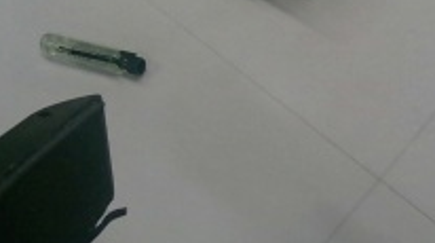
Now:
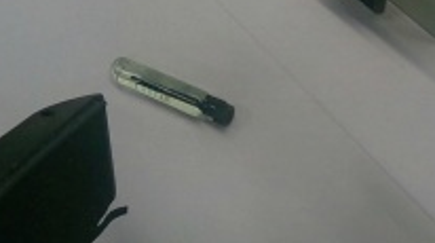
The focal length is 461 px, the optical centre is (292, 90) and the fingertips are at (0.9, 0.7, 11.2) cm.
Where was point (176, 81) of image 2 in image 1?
[94, 46]
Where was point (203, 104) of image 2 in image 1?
[119, 60]
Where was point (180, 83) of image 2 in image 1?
[98, 47]
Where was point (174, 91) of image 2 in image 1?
[93, 54]
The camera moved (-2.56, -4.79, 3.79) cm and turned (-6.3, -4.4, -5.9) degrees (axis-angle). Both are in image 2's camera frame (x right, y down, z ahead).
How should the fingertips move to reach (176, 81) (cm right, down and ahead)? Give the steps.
Match in image 1: (94, 46)
Lens distortion: small
Corrected for the turn = (94, 46) rotated by (6.3, 4.4, 5.9) degrees = (139, -22)
Shift in y = -22 − 81 = -103 px
Pixels from centre = -22 − 90 = -112 px
Depth = (focal length × move down − pixels from centre × move ahead) ÷ shift = (461 × (-4.79) − (-112) × 3.79) ÷ (-103) = (-2208.19 − (-424.48)) ÷ (-103) = -1783.71 ÷ (-103) = 17.3 cm
Right of the camera = (x − centre x) × depth ÷ focal length = (176 − 292) × 17.3 ÷ 461 = -4.4 cm
Down from the camera = (y − centre y) × depth ÷ focal length = (81 − 90) × 17.3 ÷ 461 = -0.3 cm
From the fingertips = (right, down, depth) − fingertips = (-4.4, -0.3, 17.3) − (0.9, 0.7, 11.2) = (-5.3, -1.0, 6.1) cm
Is that point where the fingertips would close? no
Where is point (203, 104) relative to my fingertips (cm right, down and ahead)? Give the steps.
Match in image 1: (119, 60)
Lens distortion: small
Corrected for the turn = (119, 60) rotated by (6.3, 4.4, 5.9) degrees = (163, -6)
Shift in y = -6 − 104 = -110 px
Pixels from centre = -6 − 90 = -96 px
Depth = (focal length × move down − pixels from centre × move ahead) ÷ shift = (461 × (-4.79) − (-96) × 3.79) ÷ (-110) = (-2208.19 − (-363.84)) ÷ (-110) = -1844.35 ÷ (-110) = 16.8 cm
Right of the camera = (x − centre x) × depth ÷ focal length = (203 − 292) × 16.8 ÷ 461 = -3.2 cm
Down from the camera = (y − centre y) × depth ÷ focal length = (104 − 90) × 16.8 ÷ 461 = 0.5 cm
From the fingertips = (right, down, depth) − fingertips = (-3.2, 0.5, 16.8) − (0.9, 0.7, 11.2) = (-4.1, -0.2, 5.6) cm
Is that point where the fingertips would close? no
